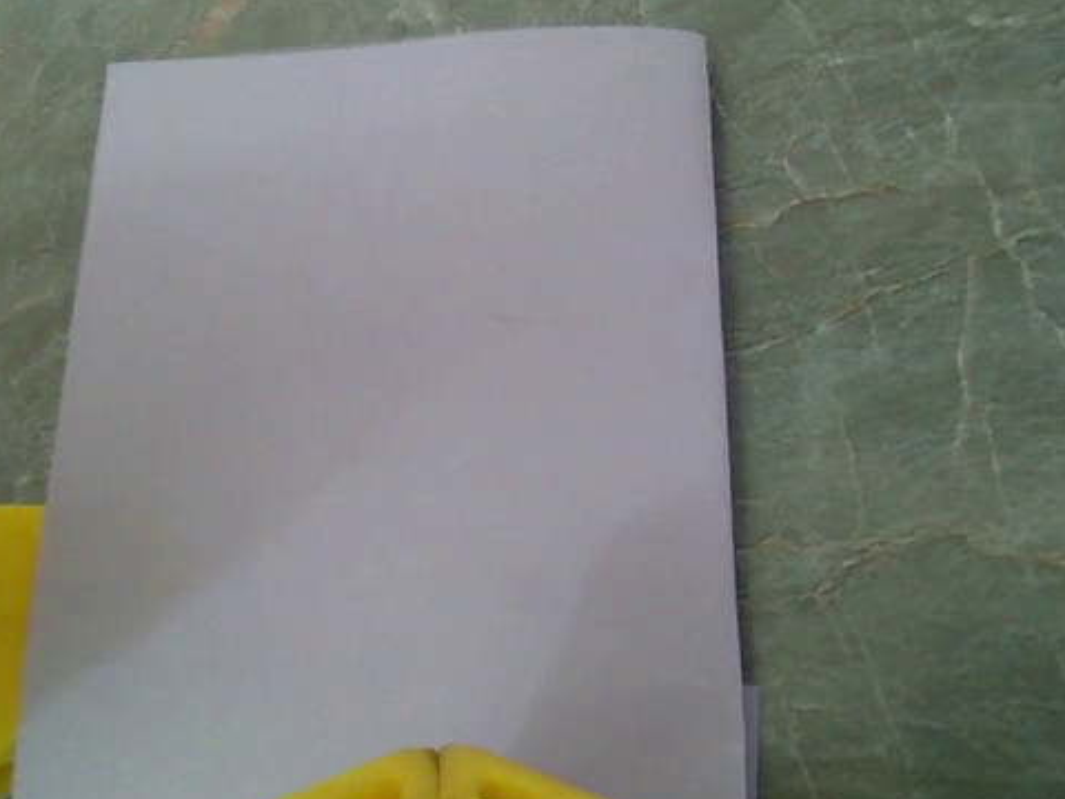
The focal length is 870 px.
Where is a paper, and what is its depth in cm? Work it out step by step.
Location: (393, 478)
Edges: (48, 530), (728, 492)
Size in the image = √((728 - 48)² + (530 - 492)²) = 681 px
Physical size ≈ 10.2 cm
Distance from the camera = focal length × physical size / size in the image = 870 × 10.2 / 681 = 13.0 cm
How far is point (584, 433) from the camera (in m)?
0.13
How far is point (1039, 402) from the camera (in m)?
0.10
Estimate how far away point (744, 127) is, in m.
0.14
